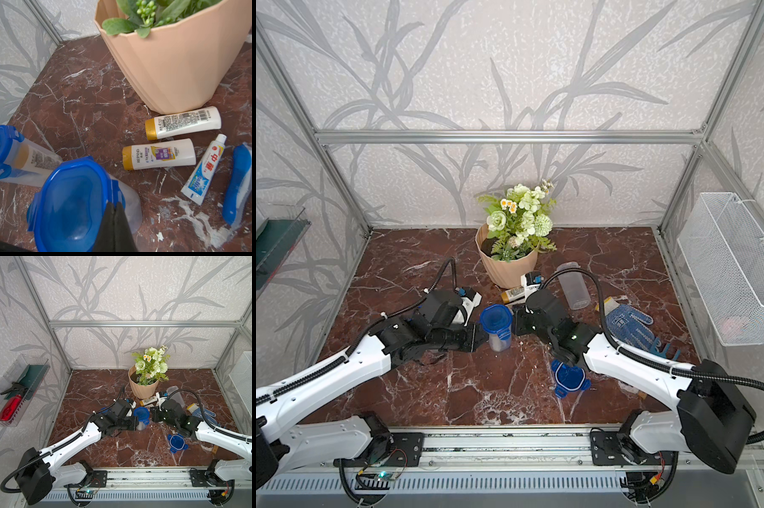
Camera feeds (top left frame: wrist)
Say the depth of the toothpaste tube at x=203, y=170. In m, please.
0.228
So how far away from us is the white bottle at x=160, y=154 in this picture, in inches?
9.7
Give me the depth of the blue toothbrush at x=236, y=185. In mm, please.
208
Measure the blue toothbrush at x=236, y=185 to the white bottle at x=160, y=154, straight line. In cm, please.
10.6
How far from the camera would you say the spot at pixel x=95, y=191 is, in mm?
125
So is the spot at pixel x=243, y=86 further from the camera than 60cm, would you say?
No.
